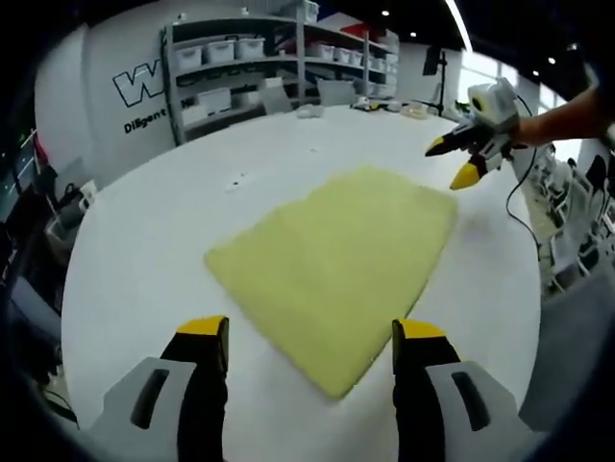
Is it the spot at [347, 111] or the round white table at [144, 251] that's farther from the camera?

the spot at [347, 111]

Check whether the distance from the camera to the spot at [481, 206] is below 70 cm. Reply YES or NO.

YES

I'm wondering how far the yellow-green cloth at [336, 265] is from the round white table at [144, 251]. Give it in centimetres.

about 30.1 cm

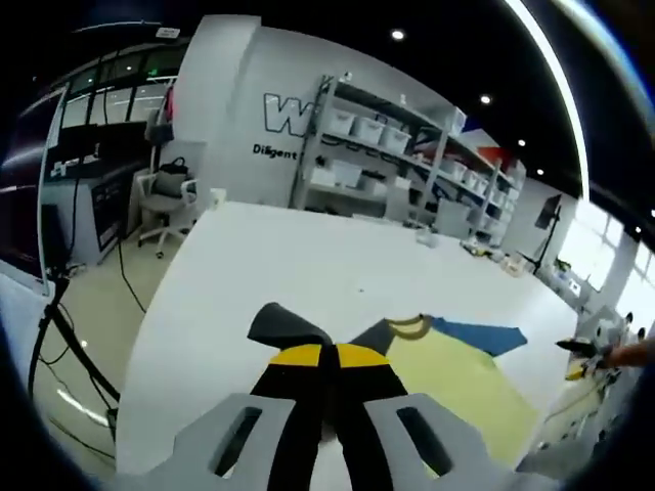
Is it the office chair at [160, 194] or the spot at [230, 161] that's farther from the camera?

the spot at [230, 161]

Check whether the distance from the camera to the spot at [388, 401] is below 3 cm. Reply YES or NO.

NO

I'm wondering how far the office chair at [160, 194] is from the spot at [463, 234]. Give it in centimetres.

about 273.2 cm

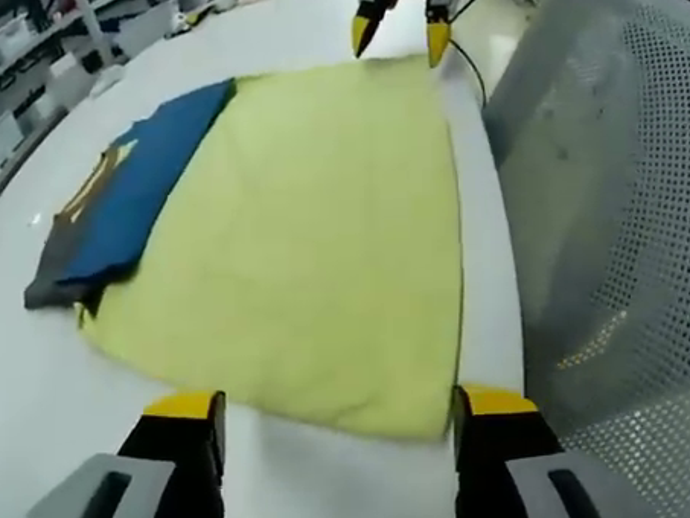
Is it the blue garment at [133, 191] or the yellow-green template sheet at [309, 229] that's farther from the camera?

the blue garment

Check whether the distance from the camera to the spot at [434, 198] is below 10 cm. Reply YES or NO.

NO

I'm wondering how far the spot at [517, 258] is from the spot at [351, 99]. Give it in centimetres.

about 20.7 cm

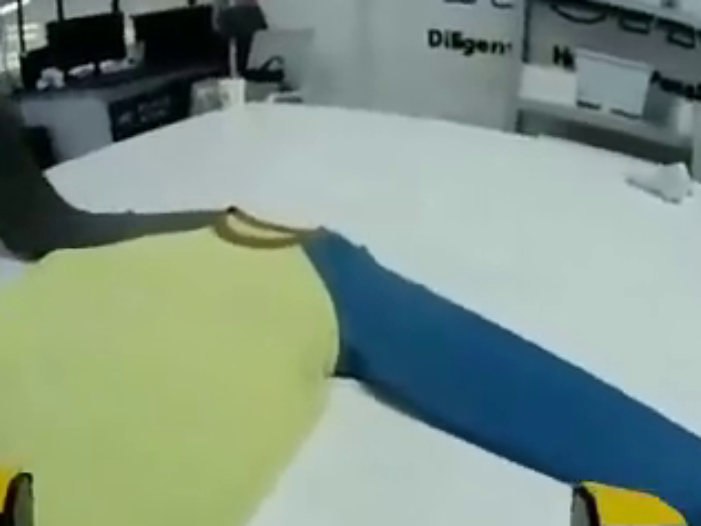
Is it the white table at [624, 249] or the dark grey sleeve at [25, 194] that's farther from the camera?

the white table

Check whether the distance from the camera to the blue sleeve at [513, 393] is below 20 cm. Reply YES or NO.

NO

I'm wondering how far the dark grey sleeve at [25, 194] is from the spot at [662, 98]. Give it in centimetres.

about 274.4 cm

